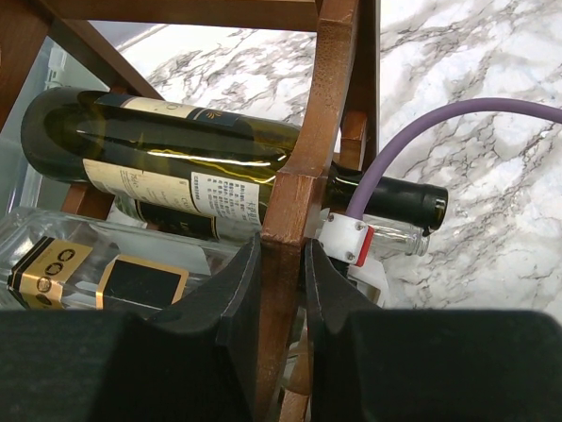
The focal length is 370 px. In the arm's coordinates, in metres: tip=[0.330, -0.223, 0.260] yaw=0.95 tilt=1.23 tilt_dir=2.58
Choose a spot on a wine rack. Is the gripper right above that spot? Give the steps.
Wine rack: pixel (336, 7)
Where the gripper would land: (286, 246)
Error right in the picture ≈ 0.025 m
Error up in the picture ≈ 0.099 m
Picture right, in the arm's axes = (cos(yaw), sin(yaw)) = (cos(0.95), sin(0.95)) = (0.582, 0.813)
Picture up, in the arm's axes = (-sin(yaw), cos(yaw)) = (-0.813, 0.582)
Move = error right * picture right + error up * picture up = 0.025 * (0.582, 0.813) + 0.099 * (-0.813, 0.582) = (-0.066, 0.078) m
New position = tip + move = (0.330, -0.223) + (-0.066, 0.078) = (0.264, -0.145) m
Length of the move = sqrt((-0.066)^2 + 0.078^2) = 0.102 m
Lined up (within 0.02 m)? 0.102 >= 0.02, so no
